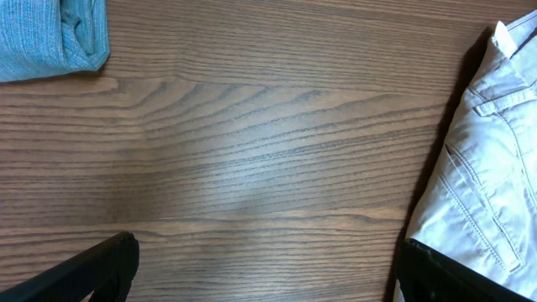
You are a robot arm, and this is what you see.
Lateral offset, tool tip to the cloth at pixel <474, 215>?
Right: 7.8 inches.

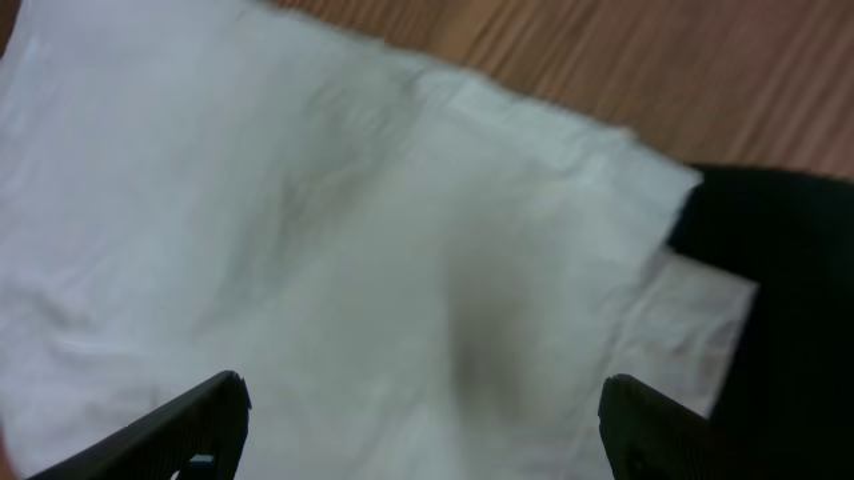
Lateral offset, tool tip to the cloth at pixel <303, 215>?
Left: 2.5 inches.

